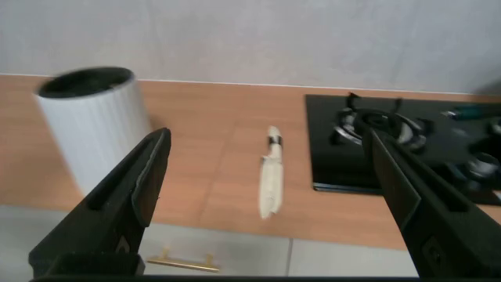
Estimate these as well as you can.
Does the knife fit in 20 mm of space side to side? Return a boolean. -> False
